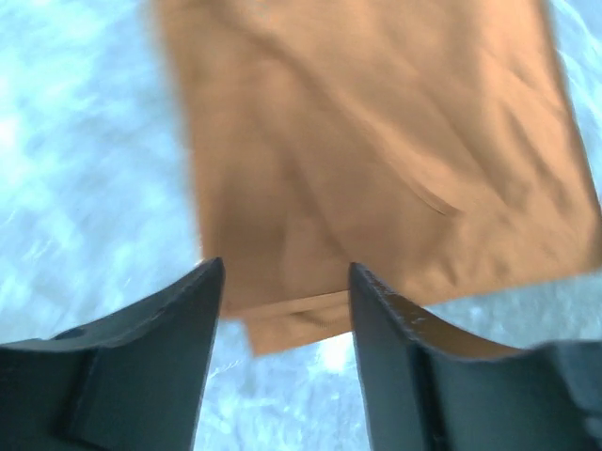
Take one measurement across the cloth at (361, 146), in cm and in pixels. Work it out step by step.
Real size ≈ 25.9 cm
Edge pixels: (195, 179), (570, 107)
Apparent size = √((570 − 195)² + (179 − 107)²) = 382 px
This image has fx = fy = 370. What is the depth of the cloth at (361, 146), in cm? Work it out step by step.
Distance = focal length × real size ÷ apparent size = 370 × 25.9 ÷ 382 = 25.1 cm
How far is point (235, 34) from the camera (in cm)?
22.4
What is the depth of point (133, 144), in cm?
22.2
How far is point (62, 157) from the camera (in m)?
0.218
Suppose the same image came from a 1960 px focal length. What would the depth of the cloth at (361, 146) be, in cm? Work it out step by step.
Distance = focal length × real size ÷ apparent size = 1960 × 25.9 ÷ 382 = 132.9 cm
